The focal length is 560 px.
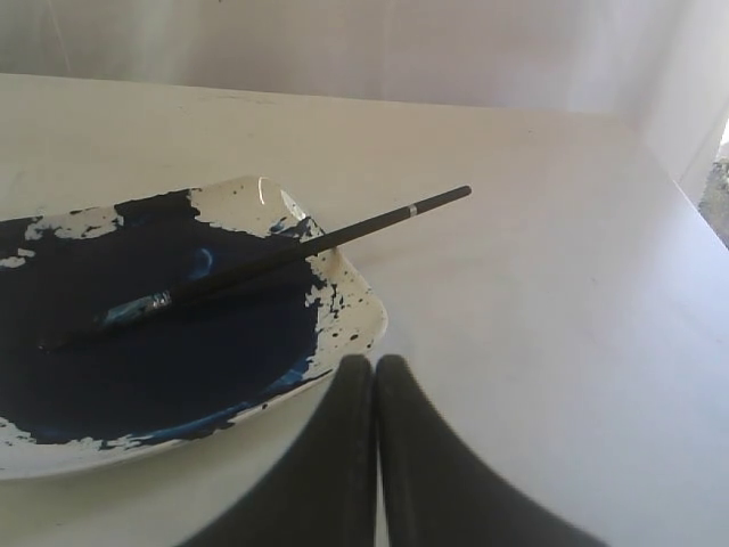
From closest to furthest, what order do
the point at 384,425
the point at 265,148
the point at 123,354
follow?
1. the point at 384,425
2. the point at 123,354
3. the point at 265,148

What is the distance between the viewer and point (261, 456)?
0.291 metres

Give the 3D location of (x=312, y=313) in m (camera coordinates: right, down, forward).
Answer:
(-0.034, 0.043, 0.371)

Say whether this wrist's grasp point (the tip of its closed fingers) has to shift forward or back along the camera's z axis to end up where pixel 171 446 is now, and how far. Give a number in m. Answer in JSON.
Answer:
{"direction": "forward", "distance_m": 0.150}

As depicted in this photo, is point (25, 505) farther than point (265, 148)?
No

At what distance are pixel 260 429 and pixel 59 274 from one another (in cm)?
19.4

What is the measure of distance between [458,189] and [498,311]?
0.363ft

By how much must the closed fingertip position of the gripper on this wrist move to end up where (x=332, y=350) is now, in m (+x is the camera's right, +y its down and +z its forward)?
(-0.021, 0.027, 0.217)

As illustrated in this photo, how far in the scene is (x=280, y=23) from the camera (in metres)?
0.745

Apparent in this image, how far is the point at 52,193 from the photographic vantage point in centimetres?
49.4

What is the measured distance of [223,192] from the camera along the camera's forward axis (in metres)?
0.474

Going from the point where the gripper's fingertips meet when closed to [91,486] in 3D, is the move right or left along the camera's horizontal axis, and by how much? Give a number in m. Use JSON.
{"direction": "left", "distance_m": 0.133}

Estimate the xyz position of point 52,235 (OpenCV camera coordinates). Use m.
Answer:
(-0.227, -0.010, 0.414)

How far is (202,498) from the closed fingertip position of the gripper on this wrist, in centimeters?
19.0

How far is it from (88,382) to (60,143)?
13.80 inches

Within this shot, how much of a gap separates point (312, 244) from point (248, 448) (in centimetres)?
15.1

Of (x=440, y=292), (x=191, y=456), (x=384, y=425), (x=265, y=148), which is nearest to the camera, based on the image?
(x=384, y=425)

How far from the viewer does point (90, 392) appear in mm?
314

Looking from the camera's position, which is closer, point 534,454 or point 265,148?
point 534,454

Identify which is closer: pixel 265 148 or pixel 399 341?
pixel 399 341

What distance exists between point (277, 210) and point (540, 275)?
21.4cm

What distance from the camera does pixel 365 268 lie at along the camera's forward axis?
0.427 metres

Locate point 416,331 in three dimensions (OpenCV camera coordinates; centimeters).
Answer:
(3.5, 5.4, 37.2)

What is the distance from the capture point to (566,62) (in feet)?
2.417

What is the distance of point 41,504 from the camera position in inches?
10.43

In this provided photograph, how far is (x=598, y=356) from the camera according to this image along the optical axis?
36.0cm

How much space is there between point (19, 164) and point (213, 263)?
261 millimetres
